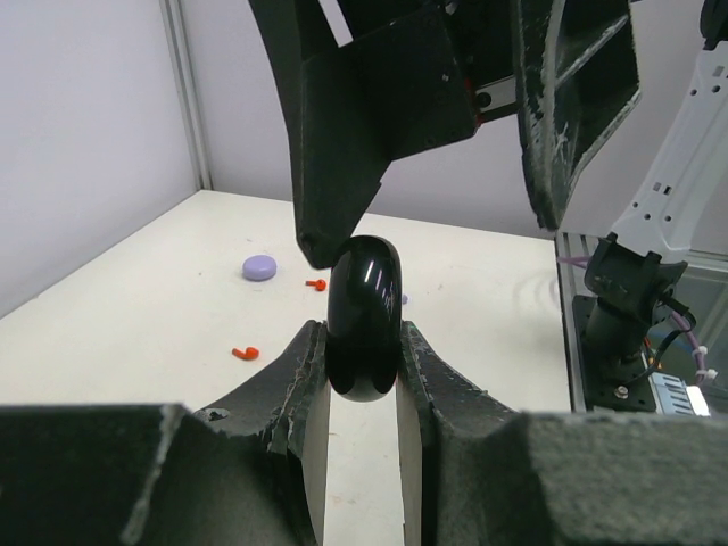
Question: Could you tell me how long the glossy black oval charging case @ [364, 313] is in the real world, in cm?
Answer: Approximately 4.7 centimetres

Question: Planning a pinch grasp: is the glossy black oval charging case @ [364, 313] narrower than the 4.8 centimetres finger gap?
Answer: Yes

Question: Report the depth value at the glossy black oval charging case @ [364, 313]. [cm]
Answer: Approximately 11.4 centimetres

